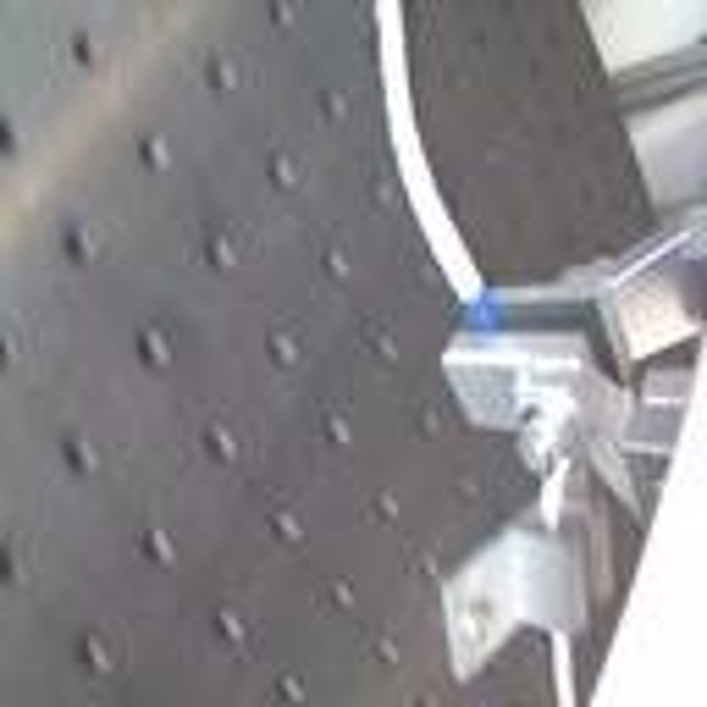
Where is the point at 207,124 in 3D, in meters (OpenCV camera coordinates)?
(-0.035, -0.043, 0.139)

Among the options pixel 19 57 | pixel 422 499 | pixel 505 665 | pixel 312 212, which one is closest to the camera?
pixel 19 57

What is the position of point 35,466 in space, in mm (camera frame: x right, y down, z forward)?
(-68, 19, 113)

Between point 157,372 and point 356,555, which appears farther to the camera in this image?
point 356,555

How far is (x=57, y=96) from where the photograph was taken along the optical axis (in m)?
0.116

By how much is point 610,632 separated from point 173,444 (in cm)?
23.1

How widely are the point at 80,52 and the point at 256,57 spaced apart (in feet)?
0.154

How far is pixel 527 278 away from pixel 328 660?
0.426ft

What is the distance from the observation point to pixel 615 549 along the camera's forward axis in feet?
0.850

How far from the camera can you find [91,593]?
119 mm

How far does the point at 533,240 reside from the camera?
8.67 inches

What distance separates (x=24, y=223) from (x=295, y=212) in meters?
0.070

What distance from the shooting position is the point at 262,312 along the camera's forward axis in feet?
0.484

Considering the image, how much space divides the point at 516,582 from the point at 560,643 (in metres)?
0.043

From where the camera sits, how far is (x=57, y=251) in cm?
11.7

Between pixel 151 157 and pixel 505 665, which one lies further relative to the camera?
pixel 505 665

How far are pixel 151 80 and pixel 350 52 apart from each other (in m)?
0.063

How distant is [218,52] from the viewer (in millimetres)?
140

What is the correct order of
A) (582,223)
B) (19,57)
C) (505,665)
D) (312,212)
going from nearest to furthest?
1. (19,57)
2. (312,212)
3. (505,665)
4. (582,223)

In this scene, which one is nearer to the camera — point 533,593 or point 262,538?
point 262,538

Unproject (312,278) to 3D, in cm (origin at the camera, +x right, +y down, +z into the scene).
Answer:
(-1.0, -1.5, 15.7)

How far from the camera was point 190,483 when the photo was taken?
0.135 metres

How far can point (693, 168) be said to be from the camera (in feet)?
3.177
